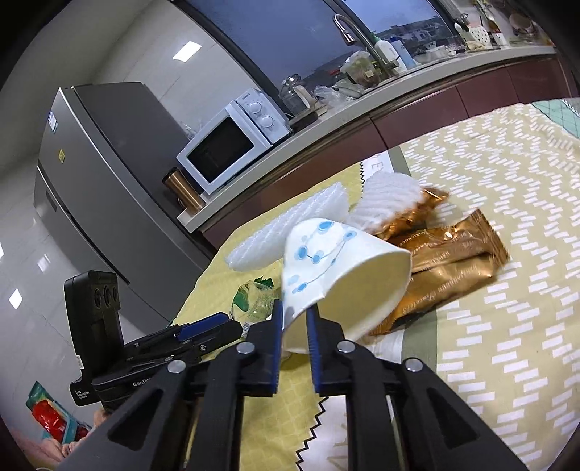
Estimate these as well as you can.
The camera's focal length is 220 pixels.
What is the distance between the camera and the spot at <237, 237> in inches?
Approx. 19.2 inches.
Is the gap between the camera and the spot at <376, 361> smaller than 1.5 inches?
No.
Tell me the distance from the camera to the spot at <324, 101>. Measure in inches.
Approx. 34.6 inches.
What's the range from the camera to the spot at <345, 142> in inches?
Approx. 23.0 inches.
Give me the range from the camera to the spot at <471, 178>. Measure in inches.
Approx. 6.6 inches.
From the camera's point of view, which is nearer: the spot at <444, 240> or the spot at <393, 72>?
The spot at <444, 240>.
